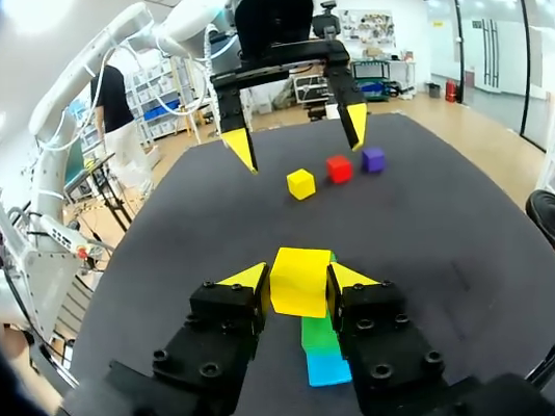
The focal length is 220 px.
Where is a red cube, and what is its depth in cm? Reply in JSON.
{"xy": [339, 167], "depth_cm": 34.1}
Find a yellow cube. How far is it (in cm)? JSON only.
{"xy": [300, 180], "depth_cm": 32.1}
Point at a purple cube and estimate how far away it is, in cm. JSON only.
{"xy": [372, 156], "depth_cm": 35.3}
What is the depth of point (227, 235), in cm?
28.3
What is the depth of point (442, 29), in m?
3.014
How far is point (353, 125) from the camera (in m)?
0.179
